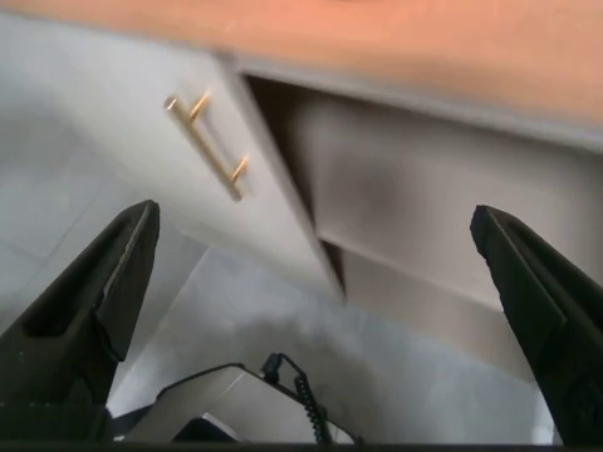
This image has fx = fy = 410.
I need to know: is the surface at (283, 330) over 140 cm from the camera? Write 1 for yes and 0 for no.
0
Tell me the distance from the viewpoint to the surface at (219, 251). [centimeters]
108.4
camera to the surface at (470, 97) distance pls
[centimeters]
20.6
